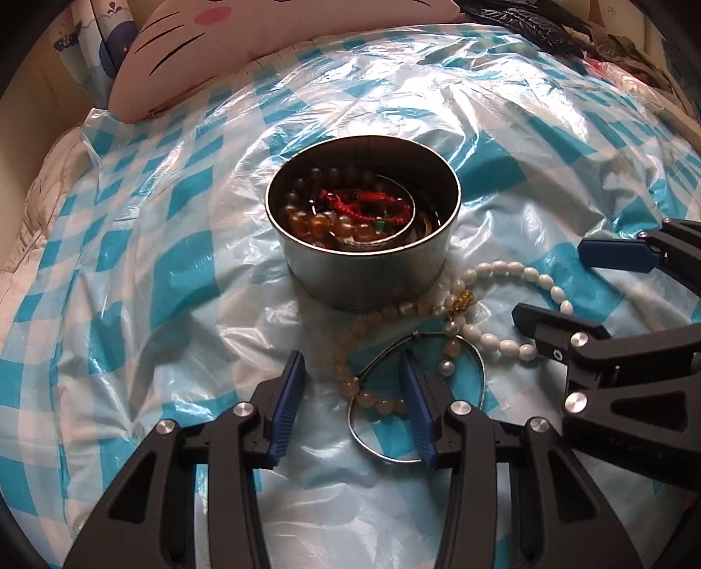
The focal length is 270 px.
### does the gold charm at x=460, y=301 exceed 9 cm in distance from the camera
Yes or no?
yes

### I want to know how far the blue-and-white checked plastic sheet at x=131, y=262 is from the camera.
17.8 cm

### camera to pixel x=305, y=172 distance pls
14.7 cm

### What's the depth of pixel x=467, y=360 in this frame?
11.2 cm

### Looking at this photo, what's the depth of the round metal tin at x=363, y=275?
11.1 cm

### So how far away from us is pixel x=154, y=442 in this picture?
5.5 cm

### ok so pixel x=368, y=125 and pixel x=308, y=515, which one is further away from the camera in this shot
pixel x=368, y=125

